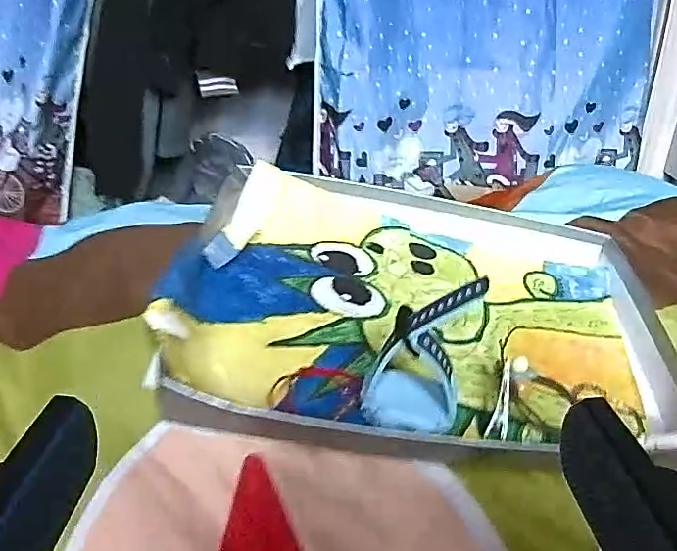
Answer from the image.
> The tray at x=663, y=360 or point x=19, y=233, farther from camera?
point x=19, y=233
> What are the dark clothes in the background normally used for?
Being worn
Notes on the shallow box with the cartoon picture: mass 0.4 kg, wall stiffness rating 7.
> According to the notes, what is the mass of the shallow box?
The shallow box has a mass of 0.4 kg.
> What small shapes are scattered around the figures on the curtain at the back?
Dark hearts
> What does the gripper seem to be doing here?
It seems to be reaching toward the shallow box to handle the small items inside it.
